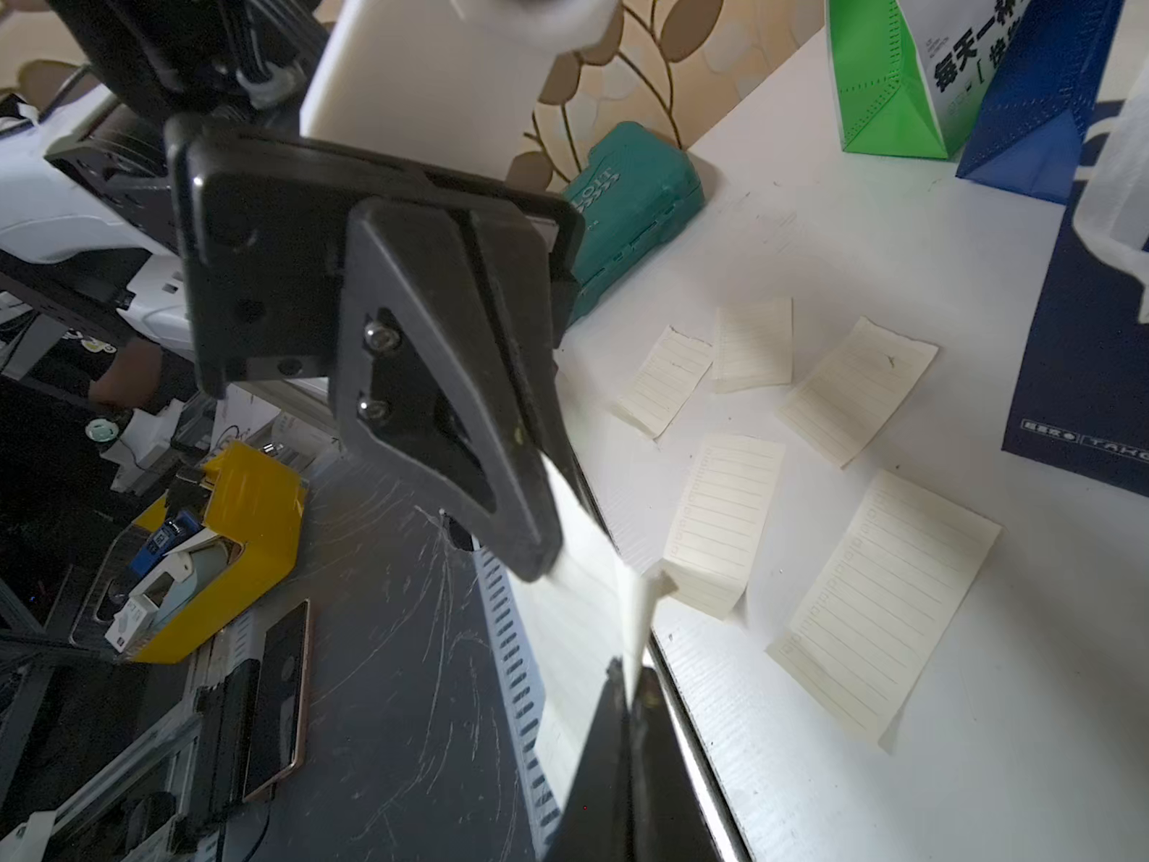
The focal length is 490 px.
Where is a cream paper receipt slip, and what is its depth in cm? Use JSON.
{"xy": [869, 623], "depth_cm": 29.3}
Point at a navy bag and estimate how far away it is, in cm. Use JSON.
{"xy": [1038, 103], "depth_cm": 32.3}
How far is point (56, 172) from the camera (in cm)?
23.0
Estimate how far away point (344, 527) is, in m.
0.62
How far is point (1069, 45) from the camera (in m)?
0.29
